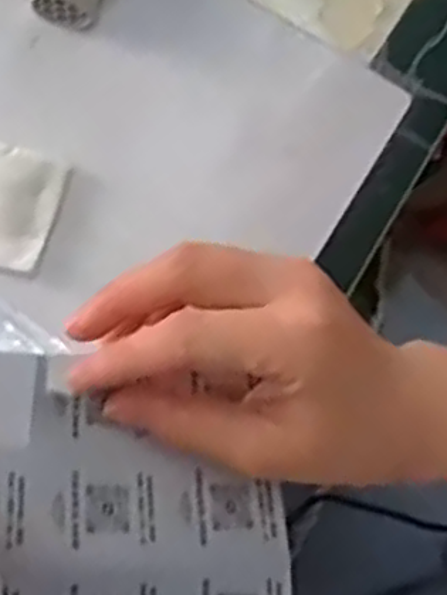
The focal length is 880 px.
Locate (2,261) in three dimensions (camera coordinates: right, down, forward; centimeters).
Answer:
(-10.5, -1.7, 41.2)

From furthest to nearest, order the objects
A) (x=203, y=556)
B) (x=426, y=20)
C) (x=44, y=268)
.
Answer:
(x=426, y=20), (x=44, y=268), (x=203, y=556)

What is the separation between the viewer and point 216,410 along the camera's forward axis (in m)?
0.302

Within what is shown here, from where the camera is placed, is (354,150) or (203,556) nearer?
(203,556)

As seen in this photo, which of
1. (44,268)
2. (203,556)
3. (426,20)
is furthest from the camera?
(426,20)

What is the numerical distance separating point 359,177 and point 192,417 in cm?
18.9

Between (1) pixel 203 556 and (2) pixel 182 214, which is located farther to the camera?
(2) pixel 182 214

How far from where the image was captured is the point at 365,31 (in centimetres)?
46.2

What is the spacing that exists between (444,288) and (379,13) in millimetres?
765

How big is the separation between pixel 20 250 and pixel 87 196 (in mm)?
44

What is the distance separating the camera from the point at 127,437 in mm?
312

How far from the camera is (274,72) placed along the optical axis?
45.5 cm

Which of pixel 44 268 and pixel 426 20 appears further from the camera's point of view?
pixel 426 20

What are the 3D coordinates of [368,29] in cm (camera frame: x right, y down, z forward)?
(7.8, -14.4, 46.2)

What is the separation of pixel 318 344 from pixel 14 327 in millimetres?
182

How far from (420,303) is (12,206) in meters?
0.329

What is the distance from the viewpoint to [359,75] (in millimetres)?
459

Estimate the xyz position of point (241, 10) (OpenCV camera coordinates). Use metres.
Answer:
(0.011, -0.155, 0.458)

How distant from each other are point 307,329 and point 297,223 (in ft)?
0.535

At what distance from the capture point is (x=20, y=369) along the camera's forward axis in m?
0.298

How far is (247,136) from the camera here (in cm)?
44.7

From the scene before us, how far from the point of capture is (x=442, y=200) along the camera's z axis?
1063 mm

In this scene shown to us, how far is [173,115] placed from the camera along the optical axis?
0.445m
